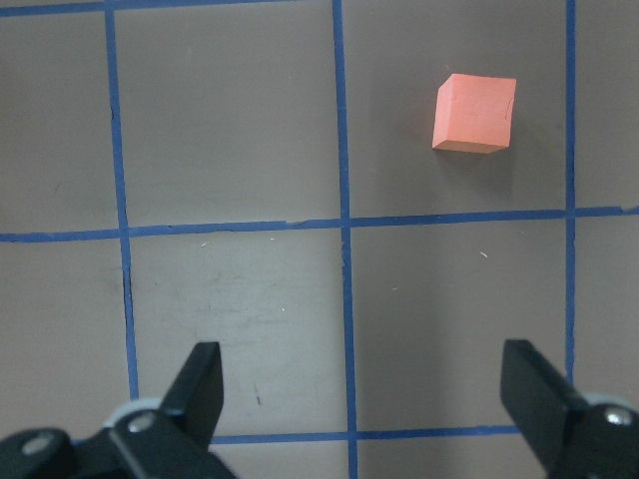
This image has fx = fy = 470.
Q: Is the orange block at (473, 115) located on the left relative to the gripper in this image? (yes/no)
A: no
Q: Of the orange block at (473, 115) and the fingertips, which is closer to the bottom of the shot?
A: the fingertips
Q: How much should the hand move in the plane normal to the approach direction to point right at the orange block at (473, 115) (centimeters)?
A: right 11.7, then up 9.3
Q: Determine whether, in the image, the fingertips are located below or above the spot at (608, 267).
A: below
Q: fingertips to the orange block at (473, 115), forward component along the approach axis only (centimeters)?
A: 30.2
